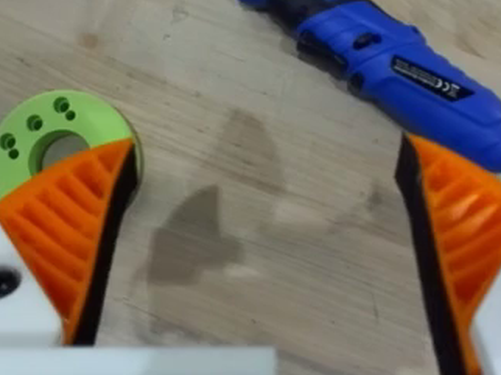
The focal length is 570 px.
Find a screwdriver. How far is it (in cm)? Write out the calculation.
Position in the image: (381, 55)
Endpoints: (374, 105), (422, 36)
Apparent size = √((422 − 374)² + (105 − 36)²) = 84 px
Physical size ≈ 4.4 cm
Distance = focal length × physical size / apparent size = 570 × 4.4 / 84 = 29.9 cm
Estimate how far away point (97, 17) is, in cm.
34.4
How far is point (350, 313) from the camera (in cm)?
31.4
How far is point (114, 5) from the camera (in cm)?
34.6
